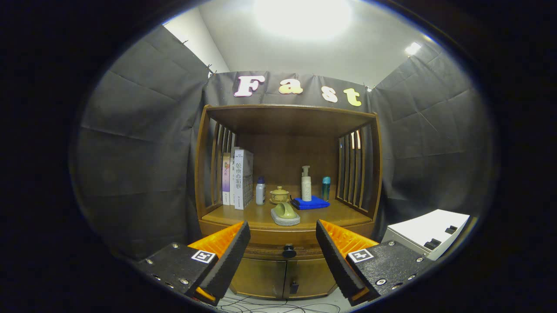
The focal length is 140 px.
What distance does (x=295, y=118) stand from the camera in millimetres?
466

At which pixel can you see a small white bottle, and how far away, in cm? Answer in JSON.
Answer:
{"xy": [260, 191], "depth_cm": 55.9}

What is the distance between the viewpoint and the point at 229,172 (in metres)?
0.53

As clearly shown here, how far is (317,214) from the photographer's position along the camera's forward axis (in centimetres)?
46.8

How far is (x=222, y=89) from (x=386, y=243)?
1.64 meters

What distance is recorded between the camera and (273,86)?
4.310 feet

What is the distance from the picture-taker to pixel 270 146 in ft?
2.34

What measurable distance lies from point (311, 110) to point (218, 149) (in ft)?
1.20

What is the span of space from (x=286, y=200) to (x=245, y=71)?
1675mm

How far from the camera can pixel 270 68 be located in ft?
4.83

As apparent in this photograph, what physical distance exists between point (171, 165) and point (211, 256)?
959 mm

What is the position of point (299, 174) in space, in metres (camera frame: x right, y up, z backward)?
(0.088, -0.068, -0.707)

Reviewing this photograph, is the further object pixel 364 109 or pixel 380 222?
pixel 364 109

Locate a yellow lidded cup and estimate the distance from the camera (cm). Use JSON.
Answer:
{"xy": [279, 194], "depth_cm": 57.4}

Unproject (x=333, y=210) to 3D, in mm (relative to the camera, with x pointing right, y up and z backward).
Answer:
(201, -214, -501)

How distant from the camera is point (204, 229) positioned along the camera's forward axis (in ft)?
1.09

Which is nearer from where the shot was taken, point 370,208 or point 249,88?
point 370,208

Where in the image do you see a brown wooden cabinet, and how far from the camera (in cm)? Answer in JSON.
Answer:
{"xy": [287, 130], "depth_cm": 62.0}

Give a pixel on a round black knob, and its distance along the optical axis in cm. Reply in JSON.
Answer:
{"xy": [289, 250], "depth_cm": 29.0}

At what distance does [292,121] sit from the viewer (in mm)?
501

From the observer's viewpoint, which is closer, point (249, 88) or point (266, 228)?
point (266, 228)

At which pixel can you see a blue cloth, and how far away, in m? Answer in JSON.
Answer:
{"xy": [310, 203], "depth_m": 0.545}

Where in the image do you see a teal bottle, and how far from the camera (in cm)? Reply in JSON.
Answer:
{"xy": [327, 188], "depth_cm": 61.0}
